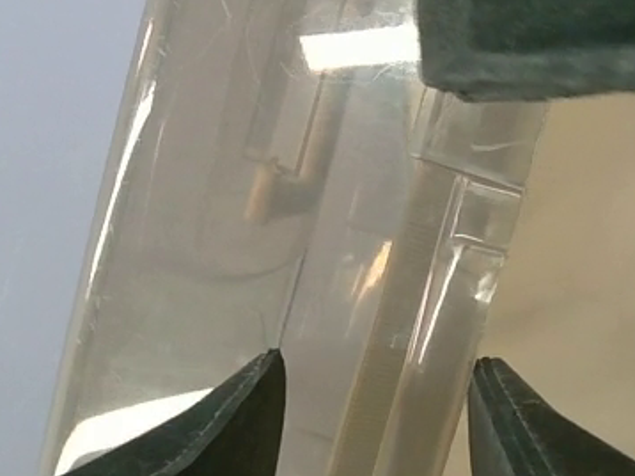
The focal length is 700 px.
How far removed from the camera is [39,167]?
1.780ft

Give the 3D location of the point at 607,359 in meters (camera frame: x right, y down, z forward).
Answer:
(0.099, 0.041, 0.225)

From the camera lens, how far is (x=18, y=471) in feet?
1.564

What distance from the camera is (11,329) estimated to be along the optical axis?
1.643ft

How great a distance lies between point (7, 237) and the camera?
0.517 metres

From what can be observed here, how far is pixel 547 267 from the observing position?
0.889ft

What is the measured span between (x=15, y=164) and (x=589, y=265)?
0.431 meters

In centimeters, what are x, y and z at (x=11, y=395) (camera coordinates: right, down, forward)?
(-20.3, 10.6, 48.8)

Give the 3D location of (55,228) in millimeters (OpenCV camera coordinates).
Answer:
(-188, -6, 535)

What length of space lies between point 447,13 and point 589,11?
2.4 cm

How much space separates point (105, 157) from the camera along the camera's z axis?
1.863 ft

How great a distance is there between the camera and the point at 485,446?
0.115 m

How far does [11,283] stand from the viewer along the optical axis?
510mm

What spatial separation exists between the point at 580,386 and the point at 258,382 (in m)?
0.153

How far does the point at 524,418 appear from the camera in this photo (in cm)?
9.8

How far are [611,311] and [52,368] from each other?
40.1 centimetres
